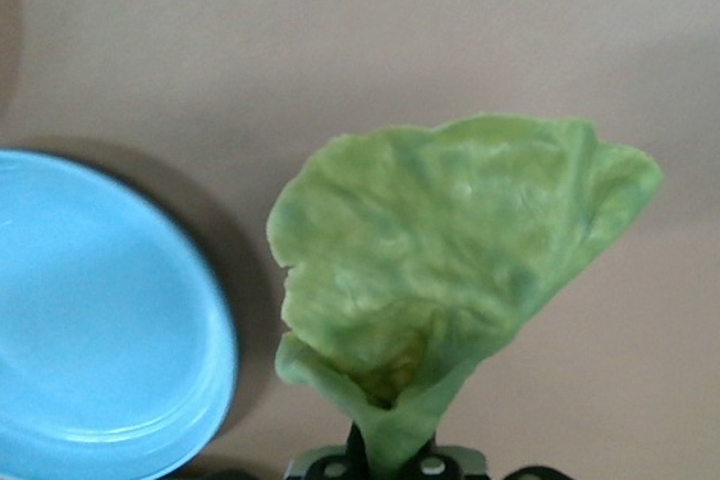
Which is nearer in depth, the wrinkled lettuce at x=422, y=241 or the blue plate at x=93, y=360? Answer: It's the wrinkled lettuce.
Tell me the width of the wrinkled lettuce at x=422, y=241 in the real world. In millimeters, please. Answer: Roughly 75 mm.
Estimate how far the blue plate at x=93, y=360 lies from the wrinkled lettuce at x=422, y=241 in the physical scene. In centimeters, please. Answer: Just about 29.4 cm.
